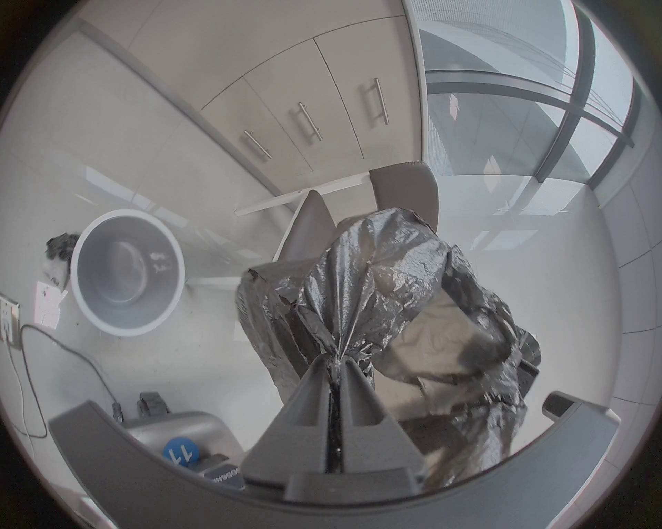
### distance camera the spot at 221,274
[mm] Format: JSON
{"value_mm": 666}

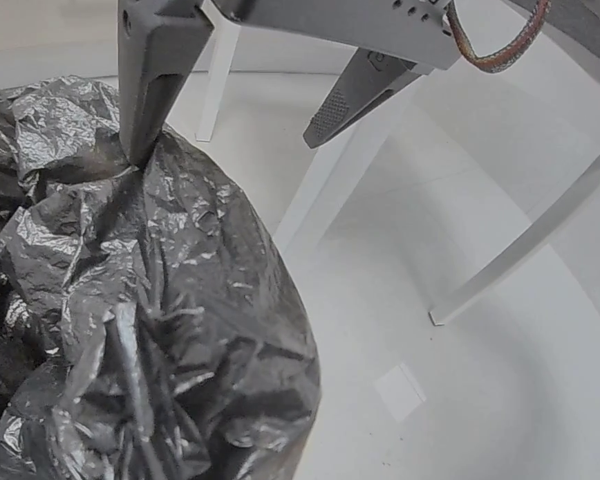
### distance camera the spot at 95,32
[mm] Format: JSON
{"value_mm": 506}

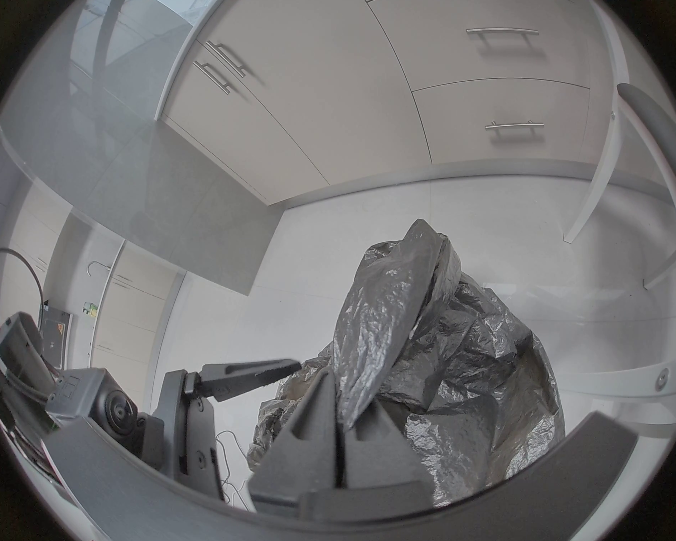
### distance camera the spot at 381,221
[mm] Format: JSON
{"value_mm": 619}

